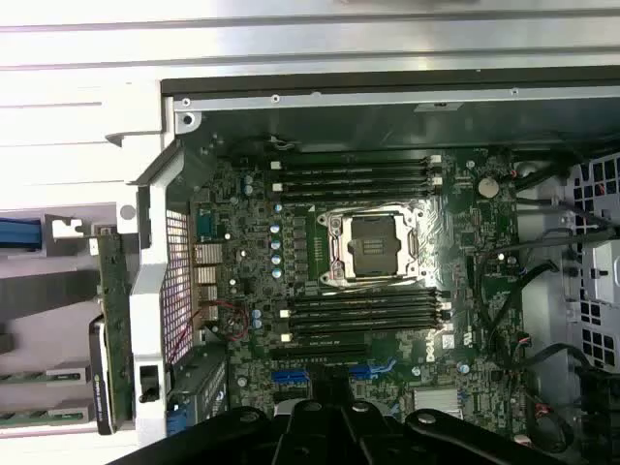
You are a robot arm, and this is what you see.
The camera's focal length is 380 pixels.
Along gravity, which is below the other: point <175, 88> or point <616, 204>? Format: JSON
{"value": "point <616, 204>"}
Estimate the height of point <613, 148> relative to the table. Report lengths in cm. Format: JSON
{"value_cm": 4.7}
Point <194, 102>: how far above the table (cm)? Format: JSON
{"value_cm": 16.4}
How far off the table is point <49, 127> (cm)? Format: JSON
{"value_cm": 0.0}
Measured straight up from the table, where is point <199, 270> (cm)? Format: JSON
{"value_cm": 4.2}
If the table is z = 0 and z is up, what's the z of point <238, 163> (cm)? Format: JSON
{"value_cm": 1.6}
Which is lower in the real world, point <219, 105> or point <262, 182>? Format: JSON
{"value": "point <262, 182>"}
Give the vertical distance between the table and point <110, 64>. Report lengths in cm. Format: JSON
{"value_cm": 0.0}
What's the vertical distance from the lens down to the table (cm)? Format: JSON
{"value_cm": 37.3}
